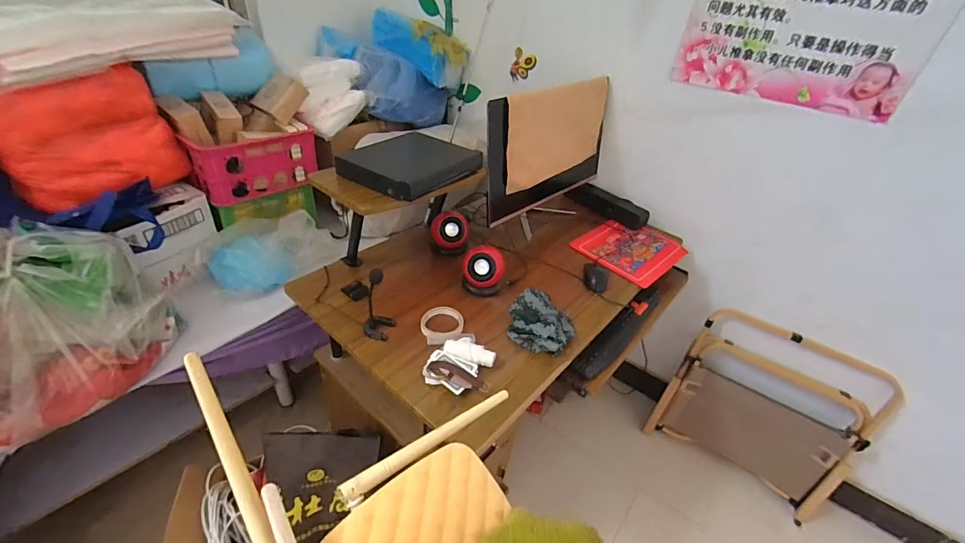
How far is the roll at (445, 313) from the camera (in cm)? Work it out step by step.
Opposite edges: (420, 321), (464, 321)
Actual size: about 9.7 cm
Size in the image = 464 - 420 = 44 px
Focal length: about 420 px
Depth = focal length * actual size / size in the image = 420 * 9.7 / 44 = 92.6 cm
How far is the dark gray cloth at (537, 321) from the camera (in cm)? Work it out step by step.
Opposite edges: (513, 301), (563, 351)
Actual size: about 15.6 cm
Size in the image = sqrt((563 - 513)^2 + (351 - 301)^2) = 71 px
Depth = focal length * actual size / size in the image = 420 * 15.6 / 71 = 92.3 cm
